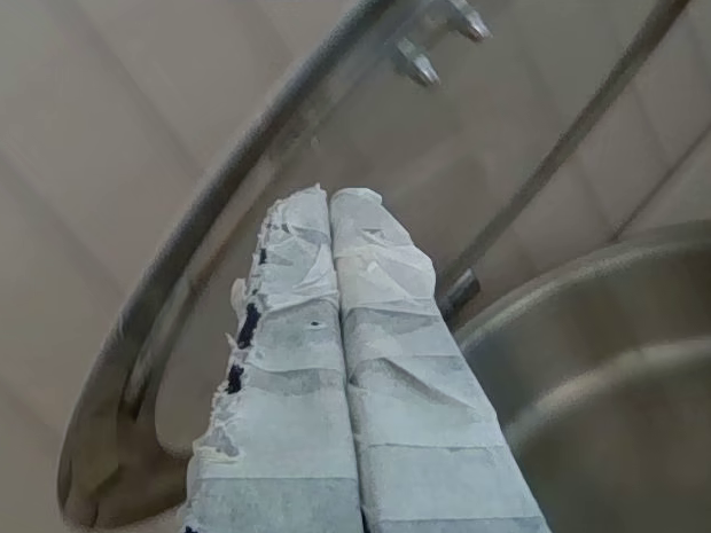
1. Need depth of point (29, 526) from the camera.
37.4 cm
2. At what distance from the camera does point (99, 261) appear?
36.8 cm
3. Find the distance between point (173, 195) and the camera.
38.5 cm
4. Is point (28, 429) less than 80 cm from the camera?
Yes
